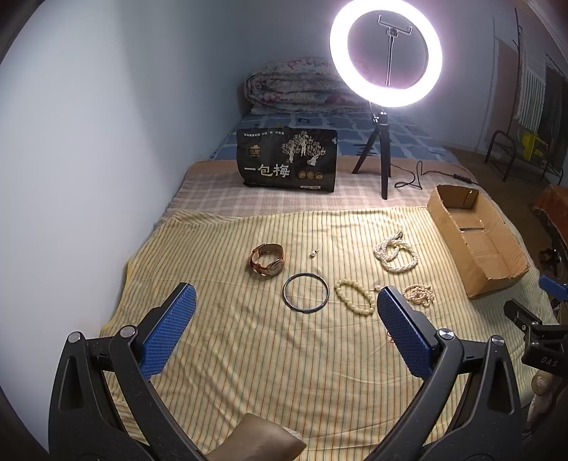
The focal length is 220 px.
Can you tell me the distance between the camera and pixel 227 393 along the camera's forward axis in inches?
8.31

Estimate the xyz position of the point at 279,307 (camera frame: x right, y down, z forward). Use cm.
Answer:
(-0.7, 12.3, 30.6)

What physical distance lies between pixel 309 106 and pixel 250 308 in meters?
1.108

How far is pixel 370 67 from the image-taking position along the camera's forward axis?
33.7cm

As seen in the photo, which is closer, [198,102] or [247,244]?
[247,244]

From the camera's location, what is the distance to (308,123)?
0.951 meters

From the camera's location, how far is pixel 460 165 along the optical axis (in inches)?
24.27

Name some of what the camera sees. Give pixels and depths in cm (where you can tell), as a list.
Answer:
- tripod [384, 142]: 44.4 cm
- folded quilt [295, 85]: 100.1 cm
- tiny white earring [313, 253]: 37.4 cm
- black snack bag [288, 156]: 48.2 cm
- dark bangle [306, 293]
- yellow striped cloth [231, 348]: 26.2 cm

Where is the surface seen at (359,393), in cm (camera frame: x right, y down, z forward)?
(9.5, 21.5, 20.2)

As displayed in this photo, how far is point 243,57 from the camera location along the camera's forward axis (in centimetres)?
104.9

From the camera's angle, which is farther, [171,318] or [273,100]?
[273,100]

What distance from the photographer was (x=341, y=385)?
0.214 metres

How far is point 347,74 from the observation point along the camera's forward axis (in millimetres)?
338

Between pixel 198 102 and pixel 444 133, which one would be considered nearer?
pixel 198 102

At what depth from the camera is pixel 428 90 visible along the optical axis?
34.0cm

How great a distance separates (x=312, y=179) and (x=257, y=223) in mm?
167

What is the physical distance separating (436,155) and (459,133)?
1436mm

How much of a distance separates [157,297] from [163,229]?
0.162 metres
